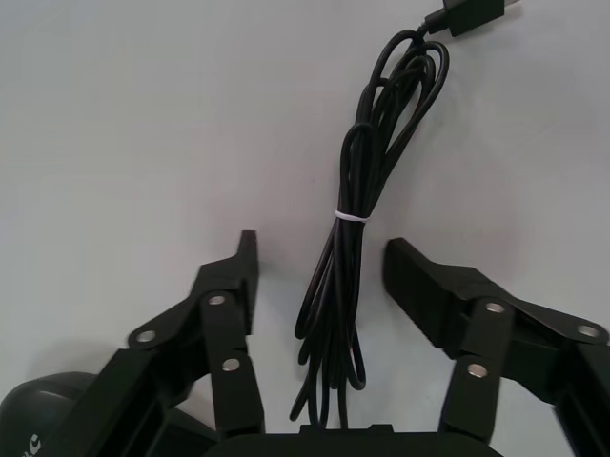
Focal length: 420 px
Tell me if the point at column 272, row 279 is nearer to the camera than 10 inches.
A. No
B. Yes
B. Yes
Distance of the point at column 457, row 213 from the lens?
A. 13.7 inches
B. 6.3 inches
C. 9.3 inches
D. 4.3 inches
D. 4.3 inches
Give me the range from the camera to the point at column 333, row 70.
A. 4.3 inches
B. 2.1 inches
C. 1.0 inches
A. 4.3 inches
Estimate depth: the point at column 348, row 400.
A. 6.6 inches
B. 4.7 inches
B. 4.7 inches
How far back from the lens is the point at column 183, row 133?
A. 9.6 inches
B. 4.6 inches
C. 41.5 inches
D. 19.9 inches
B. 4.6 inches
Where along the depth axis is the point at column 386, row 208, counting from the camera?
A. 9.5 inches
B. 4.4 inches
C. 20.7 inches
B. 4.4 inches
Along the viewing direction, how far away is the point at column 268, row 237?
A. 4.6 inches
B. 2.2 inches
A. 4.6 inches
